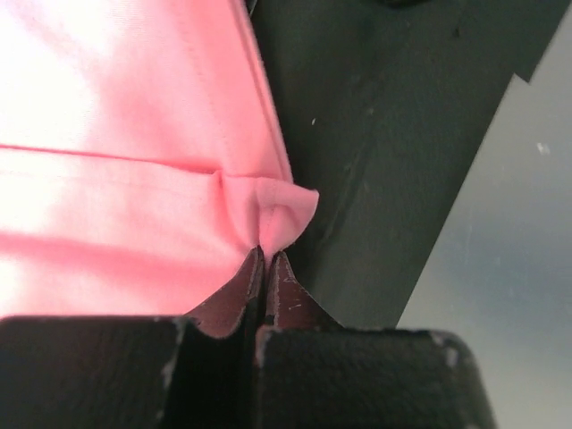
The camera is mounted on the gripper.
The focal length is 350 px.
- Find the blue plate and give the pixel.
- The camera can't see the blue plate from here.
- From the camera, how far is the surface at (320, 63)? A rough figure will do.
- 0.14 m
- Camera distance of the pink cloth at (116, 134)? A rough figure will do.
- 0.14 m
